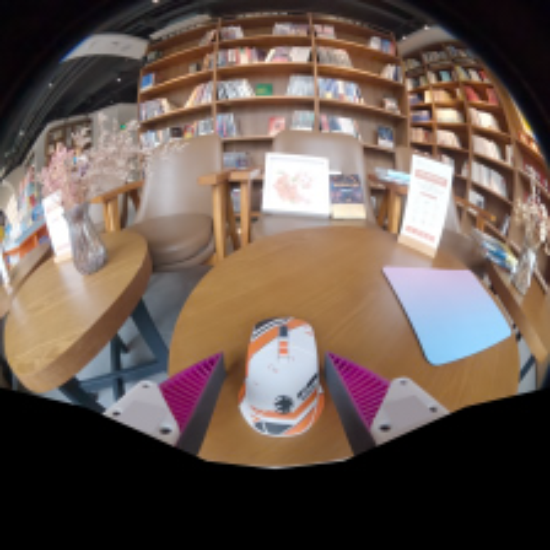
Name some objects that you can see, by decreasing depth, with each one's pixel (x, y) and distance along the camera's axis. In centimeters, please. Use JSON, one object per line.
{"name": "dark book", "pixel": [384, 133], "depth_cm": 146.6}
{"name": "brown leather chair", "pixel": [175, 214], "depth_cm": 94.1}
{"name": "white framed picture", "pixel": [298, 185], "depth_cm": 86.4}
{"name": "brown leather chair", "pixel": [344, 153], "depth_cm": 86.4}
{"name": "dark book", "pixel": [344, 190], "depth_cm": 84.6}
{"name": "white sign stand", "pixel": [430, 180], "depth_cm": 33.3}

